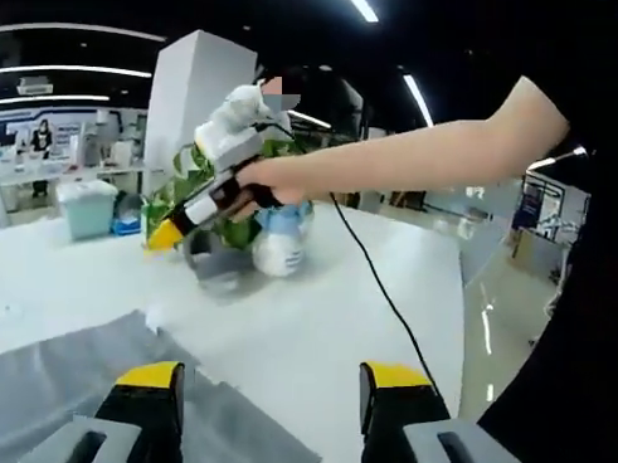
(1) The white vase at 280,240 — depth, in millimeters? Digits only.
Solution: 544
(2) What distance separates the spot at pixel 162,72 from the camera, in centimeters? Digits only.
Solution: 284.8
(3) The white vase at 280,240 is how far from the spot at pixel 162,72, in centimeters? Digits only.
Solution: 378.0
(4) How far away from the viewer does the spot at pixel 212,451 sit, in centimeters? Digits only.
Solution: 17.1
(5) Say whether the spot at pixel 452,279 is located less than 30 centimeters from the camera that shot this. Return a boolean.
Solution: false
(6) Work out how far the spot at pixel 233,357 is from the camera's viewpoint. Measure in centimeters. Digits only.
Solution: 30.7
